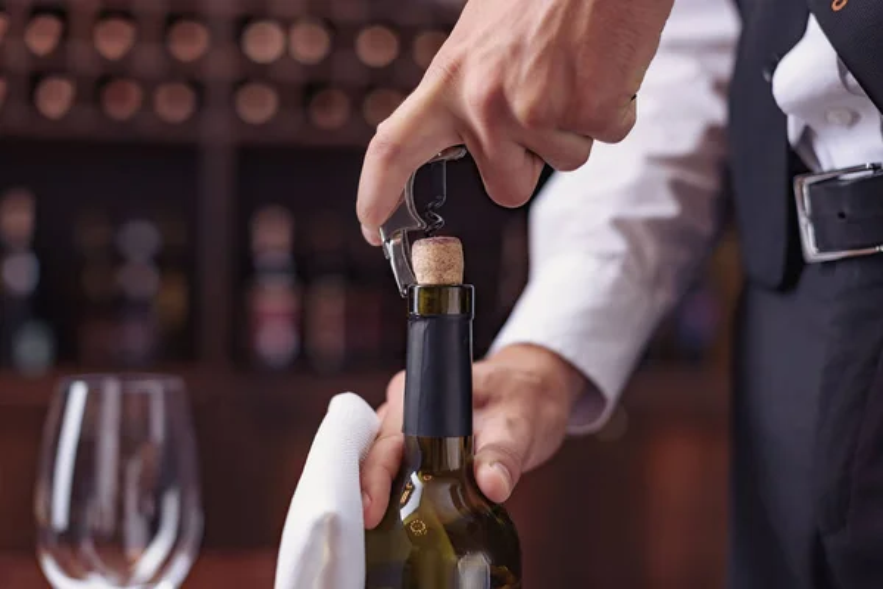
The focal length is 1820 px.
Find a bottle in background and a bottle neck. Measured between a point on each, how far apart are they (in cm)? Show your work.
Bottle in background: at (274, 290), depth ≈ 288.4 cm
Bottle neck: at (439, 364), depth ≈ 82.1 cm
Difference in the image plane ≈ 26.7 cm
Depth difference = 288.4 − 82.1 = 206.3 cm
Total distance = √(difference in the image plane² + depth difference²) = √(26.7² + 206.3²) = 208.0 cm
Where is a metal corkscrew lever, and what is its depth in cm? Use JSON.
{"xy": [414, 221], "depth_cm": 85.2}
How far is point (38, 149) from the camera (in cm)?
300.3
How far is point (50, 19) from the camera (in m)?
2.84
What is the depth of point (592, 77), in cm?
81.1
